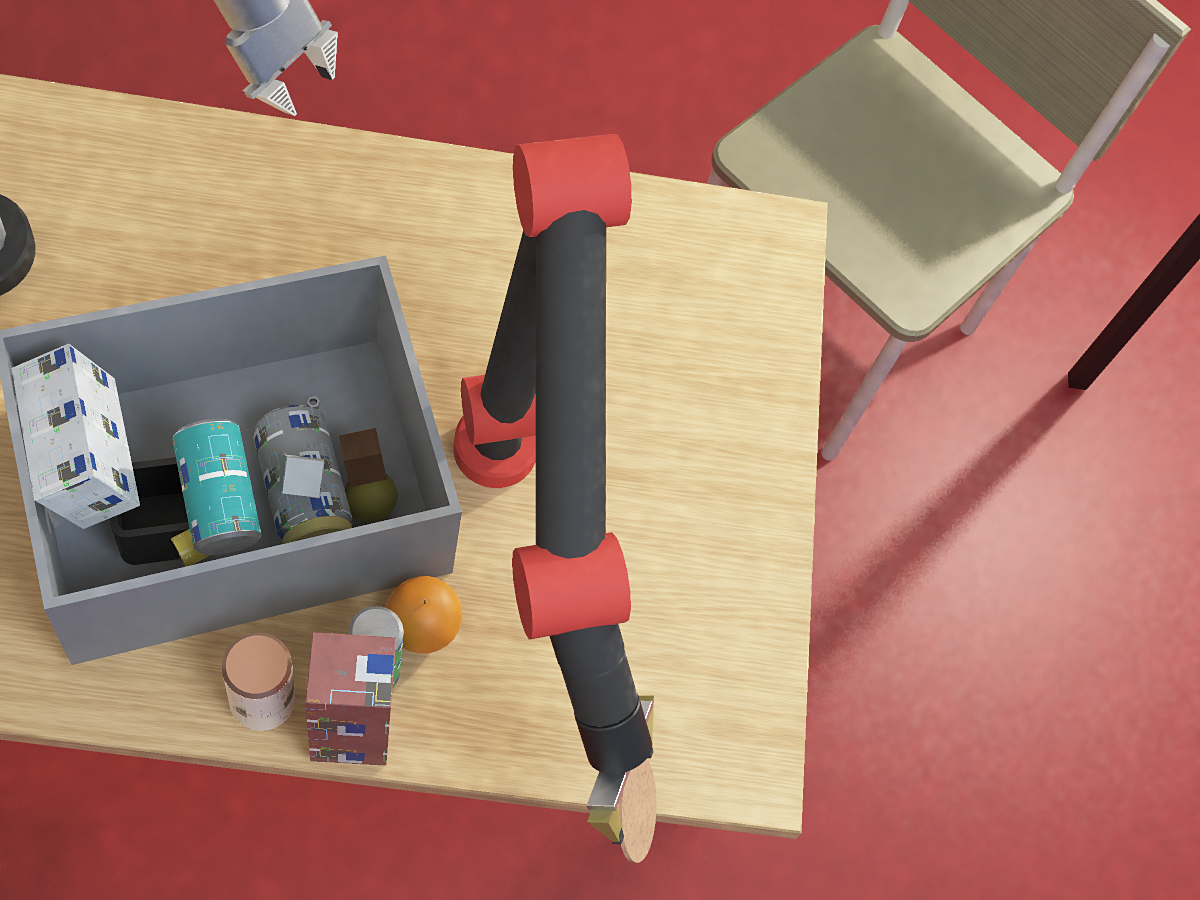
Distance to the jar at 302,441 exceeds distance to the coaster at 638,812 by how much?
Approximately 0.33 m

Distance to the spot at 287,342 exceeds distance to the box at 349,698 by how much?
Approximately 0.33 m

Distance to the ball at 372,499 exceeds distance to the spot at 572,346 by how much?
Approximately 0.50 m

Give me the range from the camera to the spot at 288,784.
Approximately 2.56 m

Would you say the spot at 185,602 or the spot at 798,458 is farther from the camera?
The spot at 798,458

